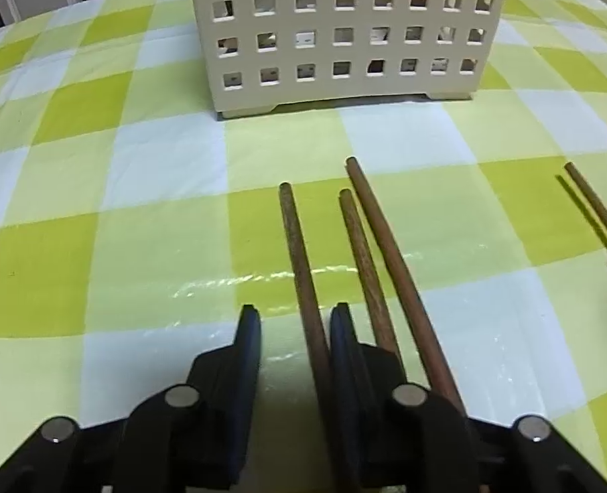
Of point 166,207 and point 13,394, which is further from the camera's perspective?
point 166,207

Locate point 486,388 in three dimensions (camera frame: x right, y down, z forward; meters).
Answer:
(0.059, 0.047, 0.120)

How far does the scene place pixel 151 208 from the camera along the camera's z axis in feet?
0.536

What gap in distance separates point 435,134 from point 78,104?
202 mm

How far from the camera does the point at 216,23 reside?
5.86 inches

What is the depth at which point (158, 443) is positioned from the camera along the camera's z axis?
63mm

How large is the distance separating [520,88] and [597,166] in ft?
0.232

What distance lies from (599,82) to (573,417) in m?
0.249

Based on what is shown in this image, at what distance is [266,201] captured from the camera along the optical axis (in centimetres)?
16.5

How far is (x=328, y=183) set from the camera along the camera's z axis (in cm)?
17.0

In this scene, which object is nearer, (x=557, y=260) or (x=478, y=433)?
(x=478, y=433)

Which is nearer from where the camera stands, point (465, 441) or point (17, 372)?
point (465, 441)

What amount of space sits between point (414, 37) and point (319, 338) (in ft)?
0.464

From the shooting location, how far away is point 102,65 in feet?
0.770

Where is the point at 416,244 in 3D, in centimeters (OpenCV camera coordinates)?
(4.3, -0.1, 15.3)

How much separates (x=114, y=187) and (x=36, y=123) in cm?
9.4

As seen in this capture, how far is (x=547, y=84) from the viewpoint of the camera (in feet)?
0.729

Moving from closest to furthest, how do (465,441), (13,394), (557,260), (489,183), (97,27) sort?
(465,441) < (13,394) < (557,260) < (489,183) < (97,27)

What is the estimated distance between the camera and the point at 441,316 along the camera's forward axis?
0.136m

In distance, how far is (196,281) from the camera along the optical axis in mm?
145

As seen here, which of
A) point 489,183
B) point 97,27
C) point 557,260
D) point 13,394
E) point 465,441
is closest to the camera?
point 465,441

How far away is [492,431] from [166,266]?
121mm

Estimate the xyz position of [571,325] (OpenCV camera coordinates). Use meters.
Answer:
(0.101, 0.032, 0.131)
